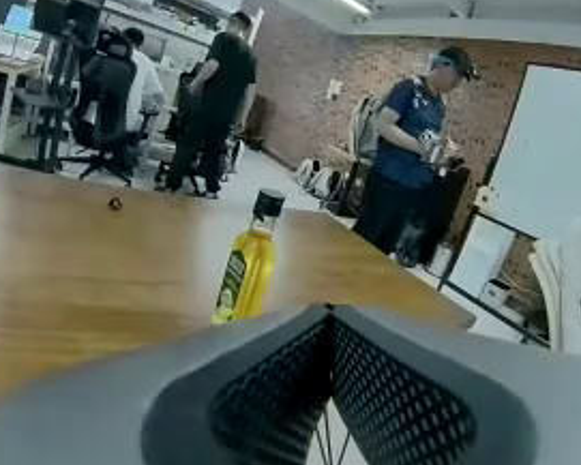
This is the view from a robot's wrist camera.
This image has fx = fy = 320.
I need to know which of pixel column 230, row 279 and pixel column 198, row 256 is farther from the camera.
pixel column 198, row 256

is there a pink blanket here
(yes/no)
no

So how far away from us is pixel column 474, row 256 in this picture? No need to be exact.
about 2560 mm

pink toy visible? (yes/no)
no

